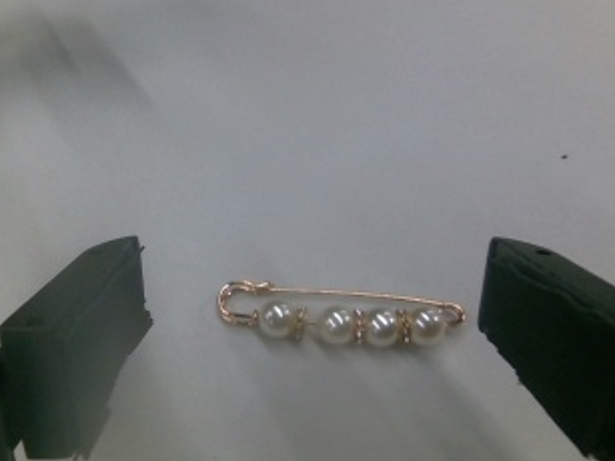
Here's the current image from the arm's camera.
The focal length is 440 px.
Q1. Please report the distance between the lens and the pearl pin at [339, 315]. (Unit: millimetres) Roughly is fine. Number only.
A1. 137

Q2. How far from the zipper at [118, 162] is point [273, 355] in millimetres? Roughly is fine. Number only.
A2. not in frame

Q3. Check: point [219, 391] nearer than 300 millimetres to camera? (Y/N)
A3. Y

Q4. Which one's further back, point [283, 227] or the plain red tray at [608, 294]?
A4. no plain red tray in view

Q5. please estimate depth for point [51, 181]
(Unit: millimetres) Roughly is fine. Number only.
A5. 184

